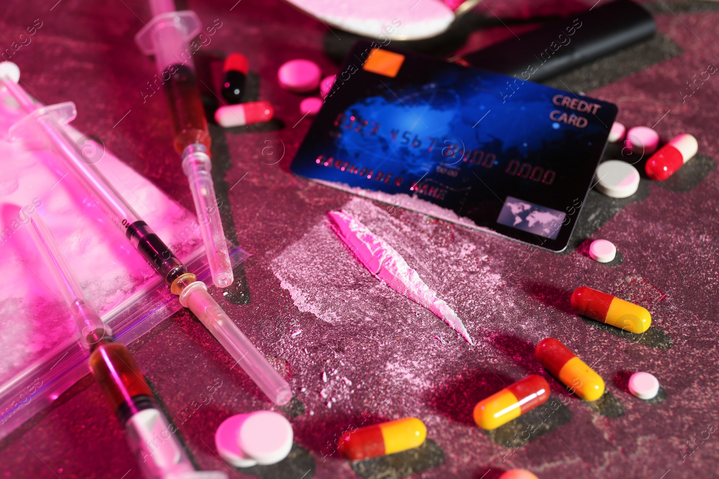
Say the depth of the red and white capsule at x=244, y=113. (Unit: cm)
24.5
How far off is the pill at x=383, y=439 from whoever took this picture in cm?
17.3
What's the depth to the syringe barrel at x=112, y=202 in cm?
21.3
How far off is the blue credit card at x=457, y=145 from whoever took this picture in cm?
22.6
Please verify whether the lens is less than 30 cm from point x=512, y=252.
Yes
